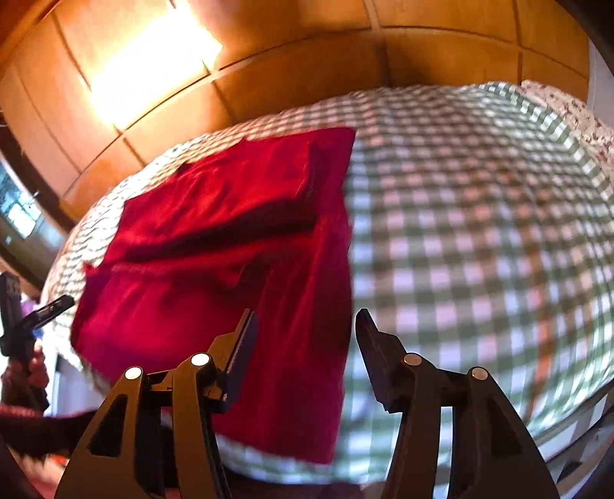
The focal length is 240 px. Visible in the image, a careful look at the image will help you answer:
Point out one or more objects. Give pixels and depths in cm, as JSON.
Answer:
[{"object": "wooden headboard", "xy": [307, 84], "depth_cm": 43.3}]

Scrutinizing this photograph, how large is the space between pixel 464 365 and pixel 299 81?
1.885ft

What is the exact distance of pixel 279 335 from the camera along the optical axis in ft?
0.507

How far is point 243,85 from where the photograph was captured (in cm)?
43.5

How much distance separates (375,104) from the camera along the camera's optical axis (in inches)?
12.62

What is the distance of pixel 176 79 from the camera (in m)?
0.399

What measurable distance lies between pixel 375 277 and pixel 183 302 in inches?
6.61

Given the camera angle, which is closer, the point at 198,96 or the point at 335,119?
the point at 335,119

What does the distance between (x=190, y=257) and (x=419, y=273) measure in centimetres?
21.1

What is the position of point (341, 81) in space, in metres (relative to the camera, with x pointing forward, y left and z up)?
(0.420, -0.079, 0.398)

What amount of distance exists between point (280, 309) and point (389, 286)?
0.261ft

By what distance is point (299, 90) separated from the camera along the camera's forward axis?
44.7cm

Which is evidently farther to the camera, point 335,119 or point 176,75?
point 176,75

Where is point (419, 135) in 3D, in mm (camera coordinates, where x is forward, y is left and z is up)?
(262, -151, 166)

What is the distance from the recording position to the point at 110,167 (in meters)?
0.613

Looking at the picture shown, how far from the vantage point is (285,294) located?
172 millimetres

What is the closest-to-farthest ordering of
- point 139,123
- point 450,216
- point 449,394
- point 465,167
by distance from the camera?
point 449,394 < point 450,216 < point 465,167 < point 139,123

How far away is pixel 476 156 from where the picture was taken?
217 mm
